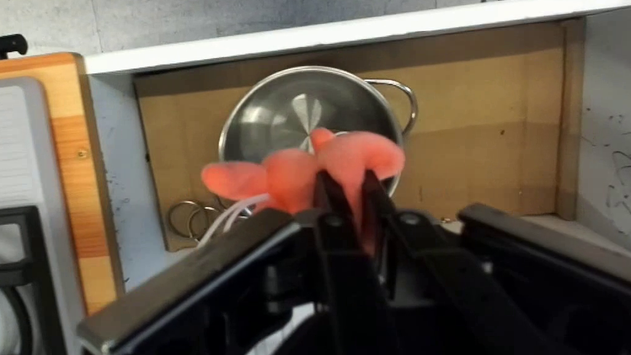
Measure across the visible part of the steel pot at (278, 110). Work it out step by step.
Physical size ≈ 13.8 cm
Edge pixels: (227, 120), (415, 98)
Size in the image = √((415 - 227)² + (120 - 98)²) = 189 px
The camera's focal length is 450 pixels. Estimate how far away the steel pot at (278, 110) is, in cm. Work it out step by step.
Depth = focal length · physical size / size in the image = 450 · 13.8 / 189 = 32.9 cm
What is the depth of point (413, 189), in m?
0.353
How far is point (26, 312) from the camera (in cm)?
26.9
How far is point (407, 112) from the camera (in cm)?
34.1
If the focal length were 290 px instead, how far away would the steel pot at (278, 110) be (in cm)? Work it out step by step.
Depth = focal length · physical size / size in the image = 290 · 13.8 / 189 = 21.2 cm
